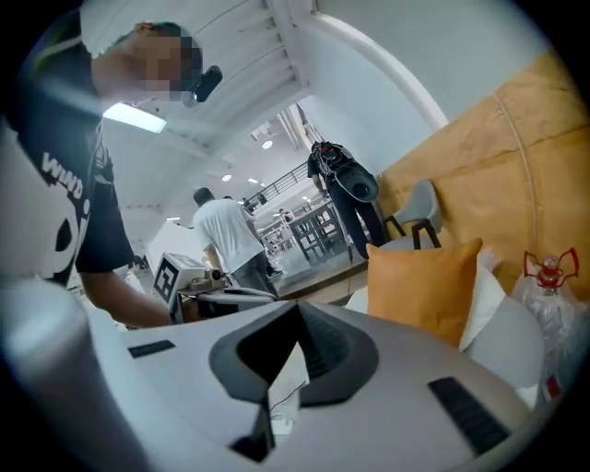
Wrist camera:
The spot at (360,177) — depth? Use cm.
126.7 centimetres
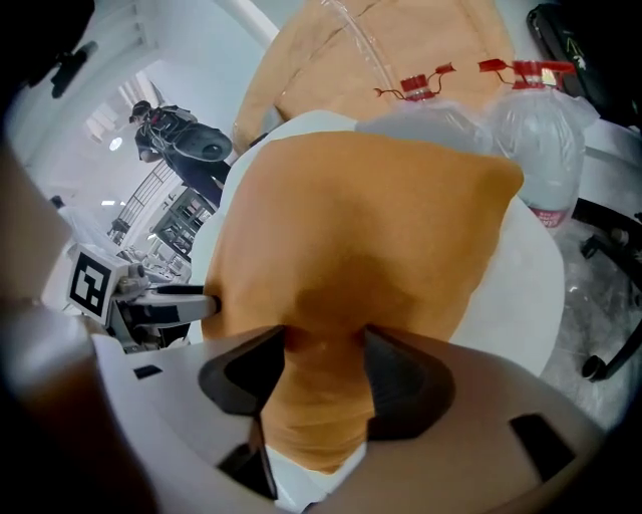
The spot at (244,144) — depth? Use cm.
117.3 centimetres
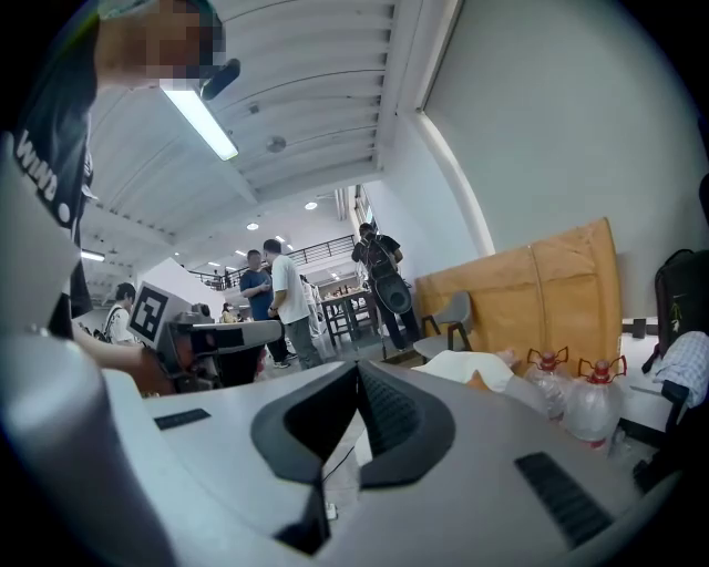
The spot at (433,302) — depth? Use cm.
184.4 centimetres
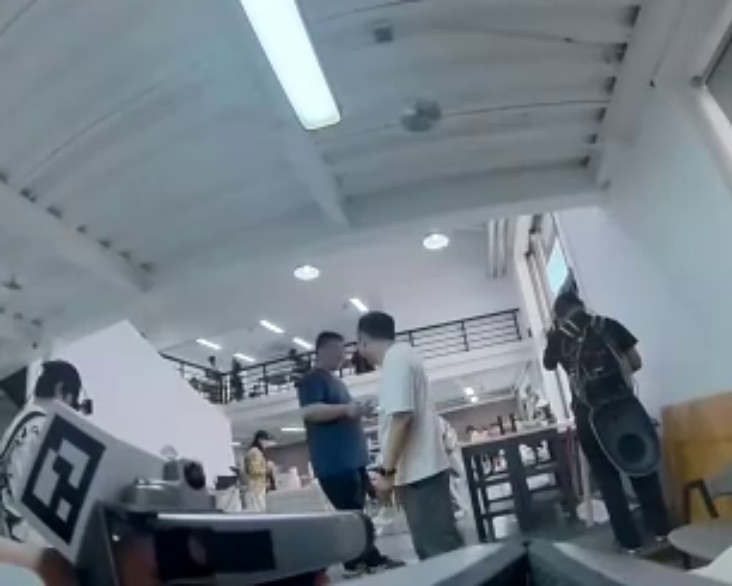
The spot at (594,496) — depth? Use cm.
183.3 centimetres
